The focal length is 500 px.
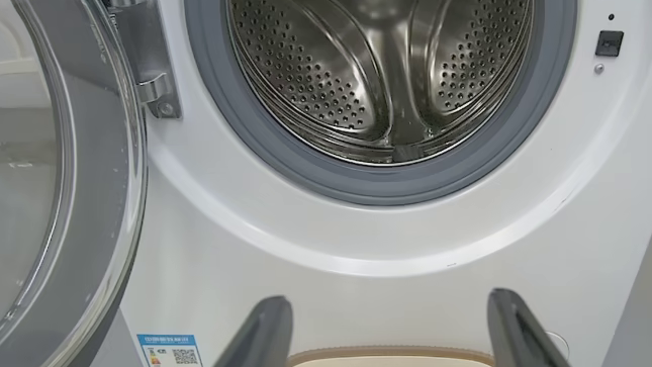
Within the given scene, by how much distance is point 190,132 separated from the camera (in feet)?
1.562

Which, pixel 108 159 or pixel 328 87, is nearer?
pixel 108 159

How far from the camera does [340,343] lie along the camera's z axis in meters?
0.570

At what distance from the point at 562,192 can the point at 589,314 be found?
0.555 feet

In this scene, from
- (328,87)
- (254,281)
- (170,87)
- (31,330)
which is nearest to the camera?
(31,330)

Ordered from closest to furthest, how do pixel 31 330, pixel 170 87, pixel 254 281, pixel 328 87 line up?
pixel 31 330, pixel 170 87, pixel 254 281, pixel 328 87

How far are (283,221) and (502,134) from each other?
0.757 feet

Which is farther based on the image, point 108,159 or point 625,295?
point 625,295

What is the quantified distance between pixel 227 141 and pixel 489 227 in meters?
0.270

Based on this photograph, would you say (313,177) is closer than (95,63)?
No

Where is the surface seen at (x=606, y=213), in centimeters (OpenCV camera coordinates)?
(27.8, 3.0, 46.6)

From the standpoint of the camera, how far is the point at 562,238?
1.582 feet

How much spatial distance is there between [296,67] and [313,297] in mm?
288

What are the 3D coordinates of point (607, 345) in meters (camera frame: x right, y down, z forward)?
(0.337, 0.195, 0.552)

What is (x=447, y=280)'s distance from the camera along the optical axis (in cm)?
51.8

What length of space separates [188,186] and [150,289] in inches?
5.12

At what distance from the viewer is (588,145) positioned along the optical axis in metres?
0.449

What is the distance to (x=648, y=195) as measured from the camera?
1.484 ft

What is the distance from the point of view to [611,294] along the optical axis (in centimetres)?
51.4

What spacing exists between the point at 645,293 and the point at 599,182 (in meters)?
0.468

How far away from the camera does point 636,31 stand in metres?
0.399

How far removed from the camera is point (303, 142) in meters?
0.505

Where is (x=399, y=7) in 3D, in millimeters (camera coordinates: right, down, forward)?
(96, -225, 655)
